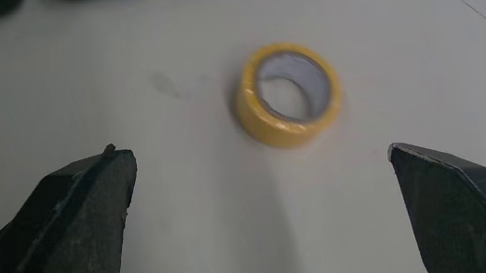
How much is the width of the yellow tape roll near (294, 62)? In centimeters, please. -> 4.4 centimeters
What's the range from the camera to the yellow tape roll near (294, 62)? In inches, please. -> 6.7 inches
